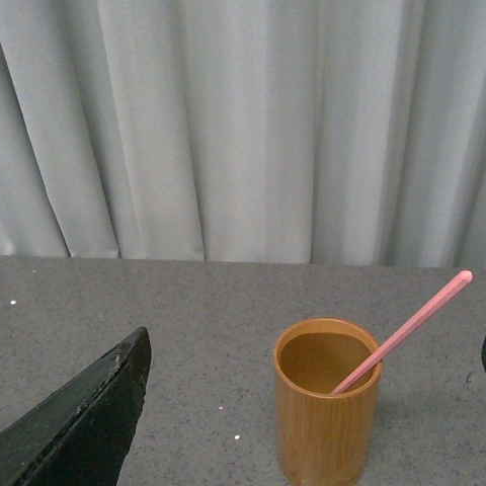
**Should the end effector go left or right so it's aligned with the holder at (323, 436)?
[A] left
[B] right**
[B]

**fingertips to the holder at (323, 436), forward component along the gripper's pointing direction only?
[A] 0.198 m
[B] 0.110 m**
[B]

**Do the fingers need to come up or go down in the wrist cam's view to aim at the holder at (323, 436)?
[A] down
[B] up**
[A]

